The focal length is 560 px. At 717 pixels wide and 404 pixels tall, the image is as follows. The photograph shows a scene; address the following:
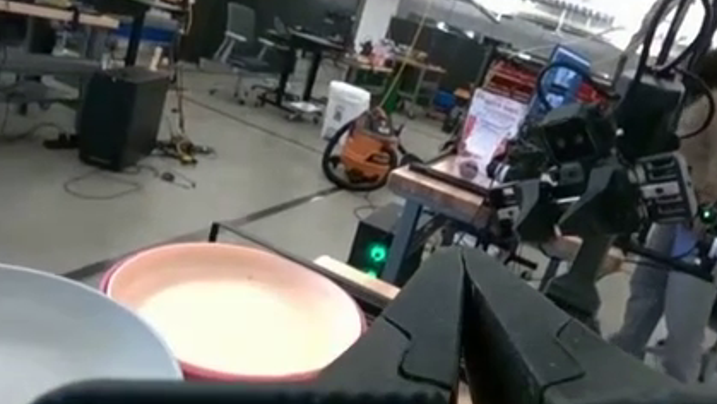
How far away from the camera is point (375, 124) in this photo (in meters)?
4.796

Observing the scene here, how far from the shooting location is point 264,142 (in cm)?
494.4

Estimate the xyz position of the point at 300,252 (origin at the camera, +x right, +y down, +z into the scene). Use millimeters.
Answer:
(-309, 273, 3103)

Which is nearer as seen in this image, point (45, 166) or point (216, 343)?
point (216, 343)

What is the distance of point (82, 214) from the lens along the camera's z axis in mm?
2878

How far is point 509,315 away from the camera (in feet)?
0.244

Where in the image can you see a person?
[685,242]

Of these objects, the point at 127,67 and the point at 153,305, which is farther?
the point at 127,67

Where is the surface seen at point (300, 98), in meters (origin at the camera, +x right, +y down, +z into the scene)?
(-0.602, -1.105, 5.943)

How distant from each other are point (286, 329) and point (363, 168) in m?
4.051

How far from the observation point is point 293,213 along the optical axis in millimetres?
3621

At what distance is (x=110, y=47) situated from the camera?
12.989 feet

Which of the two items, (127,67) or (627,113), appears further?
(127,67)

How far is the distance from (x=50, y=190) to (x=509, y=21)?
3.958 metres

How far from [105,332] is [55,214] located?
279.3 centimetres

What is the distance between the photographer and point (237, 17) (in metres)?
5.857

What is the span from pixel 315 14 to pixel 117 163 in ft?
9.356

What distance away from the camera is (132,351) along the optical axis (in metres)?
0.325
